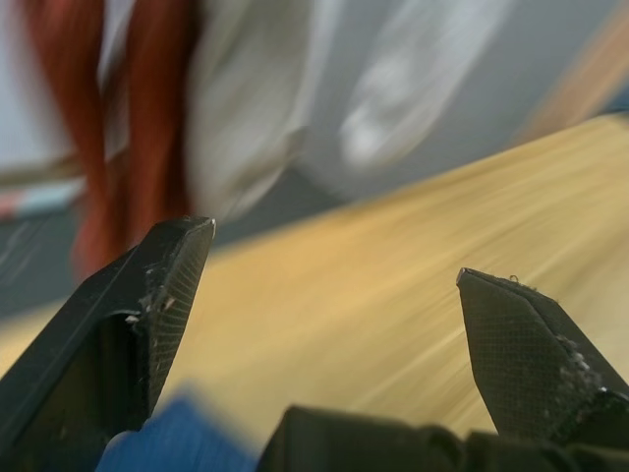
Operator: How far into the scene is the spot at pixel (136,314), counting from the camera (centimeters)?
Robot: 6.0 centimetres
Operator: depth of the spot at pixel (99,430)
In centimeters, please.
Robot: 6.2 centimetres
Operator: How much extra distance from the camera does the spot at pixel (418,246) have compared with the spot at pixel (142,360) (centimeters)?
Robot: 17.4 centimetres
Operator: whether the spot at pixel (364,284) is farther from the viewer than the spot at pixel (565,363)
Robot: Yes
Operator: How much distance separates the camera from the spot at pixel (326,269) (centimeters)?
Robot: 21.2 centimetres
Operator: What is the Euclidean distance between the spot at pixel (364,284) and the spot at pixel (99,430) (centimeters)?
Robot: 16.2 centimetres
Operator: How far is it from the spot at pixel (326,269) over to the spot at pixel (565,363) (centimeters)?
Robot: 15.1 centimetres
